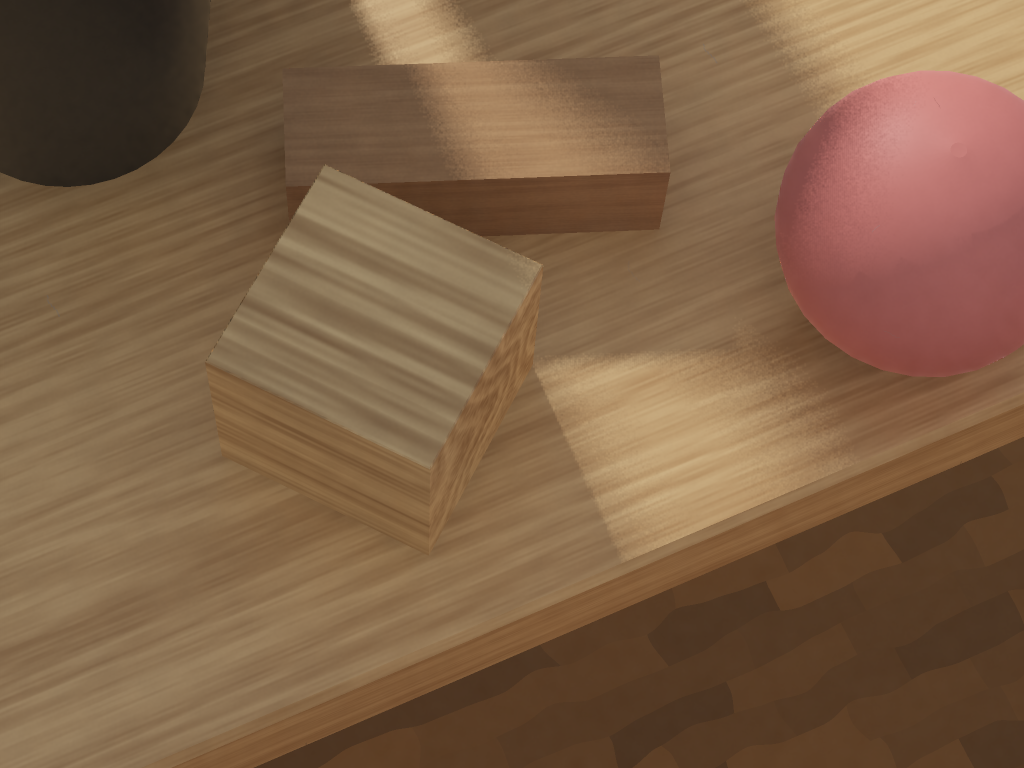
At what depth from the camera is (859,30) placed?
0.61 metres

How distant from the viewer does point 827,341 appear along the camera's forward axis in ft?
1.89

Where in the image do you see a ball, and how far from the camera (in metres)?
(910, 223), 0.519 metres

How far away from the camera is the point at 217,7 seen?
0.61 meters

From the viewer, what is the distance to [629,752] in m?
1.42

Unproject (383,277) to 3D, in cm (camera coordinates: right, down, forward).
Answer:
(-2.7, -2.2, 52.1)

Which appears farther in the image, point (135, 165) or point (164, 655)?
point (135, 165)

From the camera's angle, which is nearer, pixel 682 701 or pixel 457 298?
pixel 457 298

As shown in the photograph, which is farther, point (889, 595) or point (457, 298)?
point (889, 595)

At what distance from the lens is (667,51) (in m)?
0.60

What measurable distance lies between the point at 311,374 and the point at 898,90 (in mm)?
138

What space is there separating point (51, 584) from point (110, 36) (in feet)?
0.39

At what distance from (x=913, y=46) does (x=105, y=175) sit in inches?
7.68

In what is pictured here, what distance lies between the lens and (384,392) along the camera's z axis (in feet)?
1.68

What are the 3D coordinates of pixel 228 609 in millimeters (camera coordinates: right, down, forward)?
(-61, 49, 545)

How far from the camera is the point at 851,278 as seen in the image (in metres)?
0.53

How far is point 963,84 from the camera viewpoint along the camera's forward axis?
535 mm

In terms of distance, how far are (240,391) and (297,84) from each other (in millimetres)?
84
